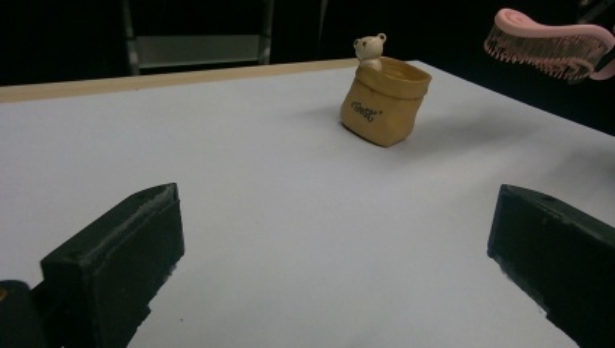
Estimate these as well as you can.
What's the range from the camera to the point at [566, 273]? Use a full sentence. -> The range from the camera to the point at [566, 273] is 0.068 m.
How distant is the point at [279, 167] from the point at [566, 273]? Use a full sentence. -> The estimated distance from the point at [279, 167] to the point at [566, 273] is 0.238 m.
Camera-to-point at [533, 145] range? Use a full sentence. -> The image puts the point at [533, 145] at a depth of 0.432 m.
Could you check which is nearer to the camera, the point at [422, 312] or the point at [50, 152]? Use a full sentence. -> When the point at [422, 312] and the point at [50, 152] are compared by distance to the camera, the closer is the point at [422, 312].
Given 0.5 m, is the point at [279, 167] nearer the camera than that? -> yes
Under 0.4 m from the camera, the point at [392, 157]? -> yes
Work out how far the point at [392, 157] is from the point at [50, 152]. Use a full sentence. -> Taking depth into account, the point at [392, 157] and the point at [50, 152] are 0.312 m apart.
